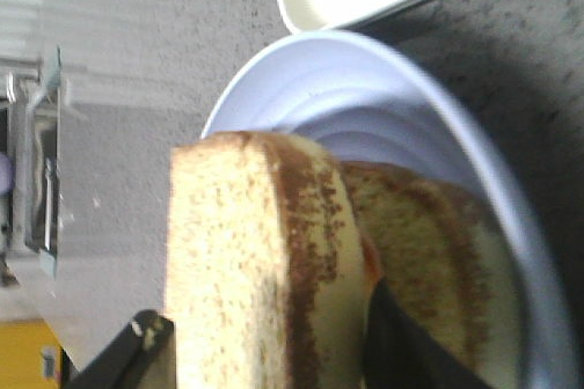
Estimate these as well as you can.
<question>Align with the plate at (x=336, y=88): left or right? Format: JSON</question>
<answer>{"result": "right"}</answer>
<question>Depth of the plate at (x=336, y=88) from the viewer, in mm? Format: JSON</question>
<answer>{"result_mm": 201}</answer>
